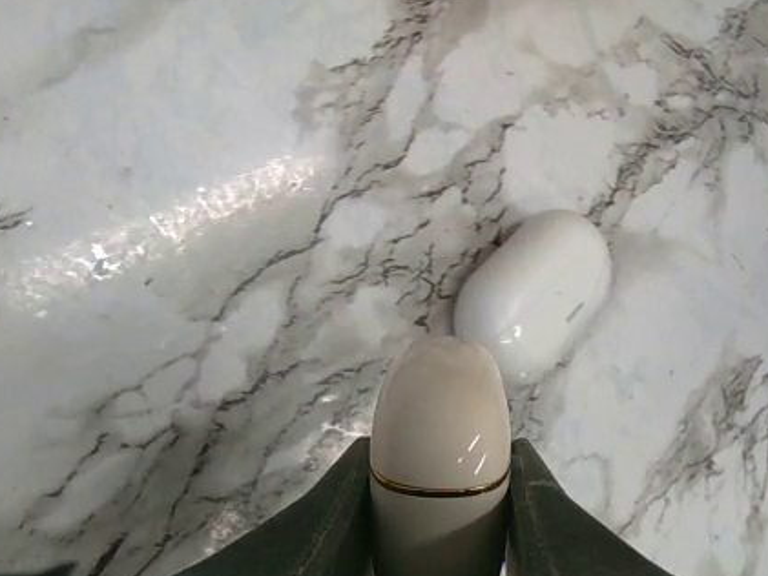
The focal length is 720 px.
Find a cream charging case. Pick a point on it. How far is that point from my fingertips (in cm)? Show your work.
Where the fingertips would meet: at (444, 454), depth ≈ 14.9 cm
Cream charging case: at (533, 296), depth ≈ 21.5 cm
Forward = object depth - fingertip depth = 21.5 - 14.9 = 6.6 cm
Right of the fingertips ≈ 2.4 cm
Down from the fingertips ≈ -3.9 cm
Straight-line distance = sqrt(forward^2 + right^2 + down^2) = sqrt(6.6^2 + 2.4^2 + (-3.9)^2) = 8.0 cm
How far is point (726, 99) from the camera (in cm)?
33.3
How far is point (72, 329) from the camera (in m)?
0.156
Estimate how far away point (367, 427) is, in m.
0.204
